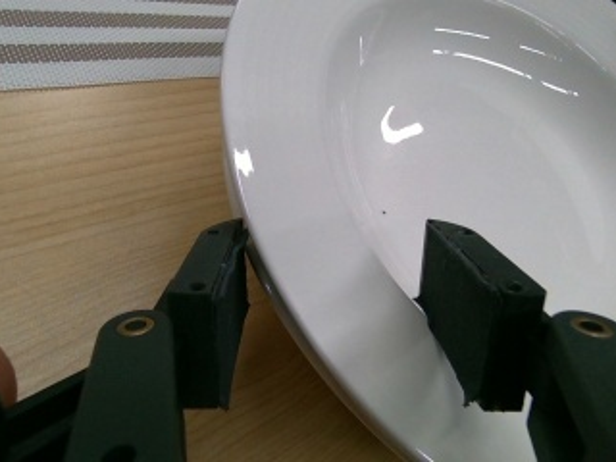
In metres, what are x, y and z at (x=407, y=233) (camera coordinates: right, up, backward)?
(0.035, -0.001, -0.150)

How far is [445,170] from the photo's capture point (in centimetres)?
17.0

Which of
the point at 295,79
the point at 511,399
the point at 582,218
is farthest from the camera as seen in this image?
the point at 582,218

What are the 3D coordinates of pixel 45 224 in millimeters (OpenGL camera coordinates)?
(-81, 2, -125)

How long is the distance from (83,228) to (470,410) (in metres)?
0.119

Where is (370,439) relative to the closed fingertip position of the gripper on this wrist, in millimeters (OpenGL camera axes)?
(12, -56, -14)

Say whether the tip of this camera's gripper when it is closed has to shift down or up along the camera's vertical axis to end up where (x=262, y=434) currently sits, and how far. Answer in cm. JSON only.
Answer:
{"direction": "down", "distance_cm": 5.0}

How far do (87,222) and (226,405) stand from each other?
0.281 ft

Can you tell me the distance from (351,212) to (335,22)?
0.252 ft

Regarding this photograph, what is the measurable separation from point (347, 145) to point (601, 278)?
115 millimetres

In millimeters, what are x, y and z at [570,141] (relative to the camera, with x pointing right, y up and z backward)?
(117, 40, -188)

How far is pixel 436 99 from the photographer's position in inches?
7.06

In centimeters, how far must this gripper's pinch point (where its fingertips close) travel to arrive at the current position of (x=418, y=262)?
4.2

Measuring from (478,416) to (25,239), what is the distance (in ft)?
0.420

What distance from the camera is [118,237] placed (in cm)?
13.3

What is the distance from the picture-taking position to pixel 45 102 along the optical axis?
0.494 feet

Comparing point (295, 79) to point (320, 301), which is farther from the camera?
point (295, 79)

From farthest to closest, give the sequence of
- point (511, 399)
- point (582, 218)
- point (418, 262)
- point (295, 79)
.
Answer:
point (582, 218)
point (418, 262)
point (295, 79)
point (511, 399)

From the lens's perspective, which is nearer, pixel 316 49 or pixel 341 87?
pixel 316 49

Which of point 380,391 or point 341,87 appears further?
point 341,87

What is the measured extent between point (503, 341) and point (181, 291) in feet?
0.177

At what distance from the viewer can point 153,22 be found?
0.202 m

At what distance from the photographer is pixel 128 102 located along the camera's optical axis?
6.57 inches

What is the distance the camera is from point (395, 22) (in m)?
0.171

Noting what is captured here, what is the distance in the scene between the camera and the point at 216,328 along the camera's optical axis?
7.0 centimetres

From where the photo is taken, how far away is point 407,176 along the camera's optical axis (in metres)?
0.163

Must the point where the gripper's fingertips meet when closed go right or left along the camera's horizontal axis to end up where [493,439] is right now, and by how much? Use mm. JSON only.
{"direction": "right", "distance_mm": 30}
